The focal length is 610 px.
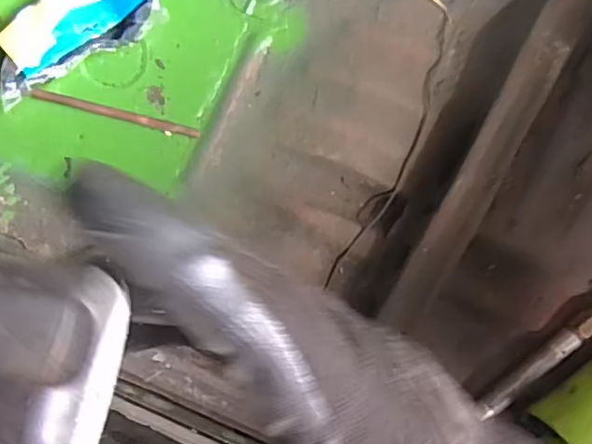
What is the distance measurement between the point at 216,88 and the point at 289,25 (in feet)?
0.38

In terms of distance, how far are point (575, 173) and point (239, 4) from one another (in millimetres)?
440

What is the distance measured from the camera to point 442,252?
662 mm

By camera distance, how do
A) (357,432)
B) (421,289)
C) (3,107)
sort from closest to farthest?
(357,432) < (421,289) < (3,107)

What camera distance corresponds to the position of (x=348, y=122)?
2.391 feet

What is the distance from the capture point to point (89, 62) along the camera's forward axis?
0.75 m

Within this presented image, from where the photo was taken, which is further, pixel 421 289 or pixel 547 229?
pixel 547 229

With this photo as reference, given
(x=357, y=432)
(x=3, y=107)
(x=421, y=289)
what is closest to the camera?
(x=357, y=432)

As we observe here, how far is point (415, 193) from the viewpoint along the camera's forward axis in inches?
28.43

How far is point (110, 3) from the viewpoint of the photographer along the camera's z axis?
73.6cm

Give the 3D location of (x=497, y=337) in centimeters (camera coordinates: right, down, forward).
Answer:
(22.8, 13.8, 73.0)

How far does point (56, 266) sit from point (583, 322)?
74.2 cm

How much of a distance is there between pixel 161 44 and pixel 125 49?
4.5 centimetres

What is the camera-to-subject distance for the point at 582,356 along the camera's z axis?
0.74 m

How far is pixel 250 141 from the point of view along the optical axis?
74.8cm

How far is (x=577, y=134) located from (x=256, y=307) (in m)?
0.69

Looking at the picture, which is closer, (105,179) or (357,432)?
(357,432)

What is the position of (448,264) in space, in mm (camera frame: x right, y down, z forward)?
(157, 49, 667)

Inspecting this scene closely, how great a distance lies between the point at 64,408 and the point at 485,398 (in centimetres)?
68.7

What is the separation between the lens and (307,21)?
30.07 inches

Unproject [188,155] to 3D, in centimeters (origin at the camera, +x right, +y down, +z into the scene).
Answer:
(-13.7, -8.0, 75.2)

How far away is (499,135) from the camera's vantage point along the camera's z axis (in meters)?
0.68
